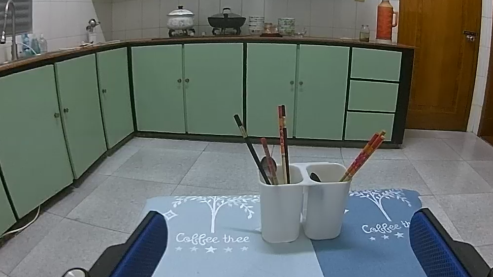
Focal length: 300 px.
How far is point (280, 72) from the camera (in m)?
2.077
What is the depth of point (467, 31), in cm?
240.6
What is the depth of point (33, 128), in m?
1.112
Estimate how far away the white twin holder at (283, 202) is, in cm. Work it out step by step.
Real size ≈ 14.2 cm
Edge pixels: (260, 204), (346, 200)
Size in pixels = √((346 - 260)² + (204 - 200)²) = 86 px
Depth = focal length × real size / size in pixels = 300 × 14.2 / 86 = 49.5 cm
